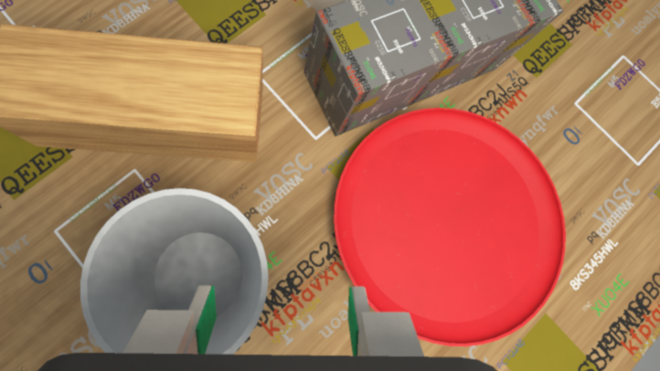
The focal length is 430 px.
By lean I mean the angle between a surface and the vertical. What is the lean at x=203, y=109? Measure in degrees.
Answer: 90 deg
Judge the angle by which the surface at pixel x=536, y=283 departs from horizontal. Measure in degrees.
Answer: 24 deg
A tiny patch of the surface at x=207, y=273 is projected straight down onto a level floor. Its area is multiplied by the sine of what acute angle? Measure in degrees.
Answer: 90 deg
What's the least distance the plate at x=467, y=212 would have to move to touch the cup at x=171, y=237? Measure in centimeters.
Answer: 5.7 centimetres
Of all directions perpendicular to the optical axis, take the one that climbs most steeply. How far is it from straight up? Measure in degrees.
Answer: 76 deg
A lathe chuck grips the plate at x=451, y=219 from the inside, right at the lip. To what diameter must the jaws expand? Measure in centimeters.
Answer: 15.6 centimetres
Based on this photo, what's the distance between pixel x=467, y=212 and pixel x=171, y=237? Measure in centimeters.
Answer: 20.0 centimetres
